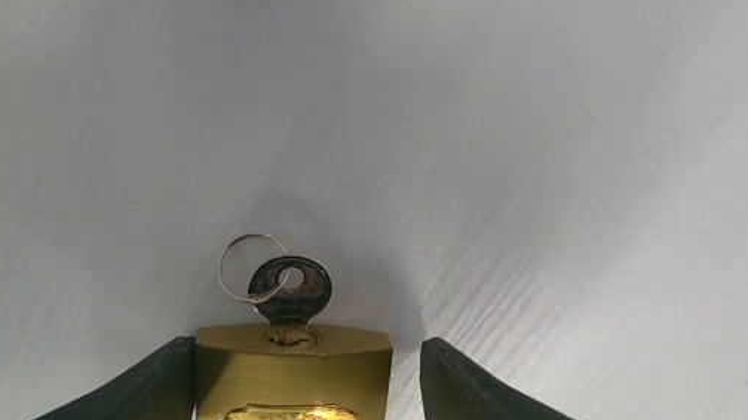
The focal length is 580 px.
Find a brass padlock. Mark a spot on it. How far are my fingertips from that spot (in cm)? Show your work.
Where the fingertips would meet: pixel (306, 350), depth ≈ 14.9 cm
Brass padlock: pixel (293, 389), depth ≈ 13.4 cm
Forward = object depth - fingertip depth = 13.4 - 14.9 = -1.5 cm
Right of the fingertips ≈ -0.3 cm
Down from the fingertips ≈ 0.7 cm
Straight-line distance = √(forward² + right² + down²) = √((-1.5)² + (-0.3)² + 0.7²) = 1.7 cm
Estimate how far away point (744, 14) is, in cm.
13.3
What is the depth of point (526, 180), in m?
0.142
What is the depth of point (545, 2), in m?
0.129
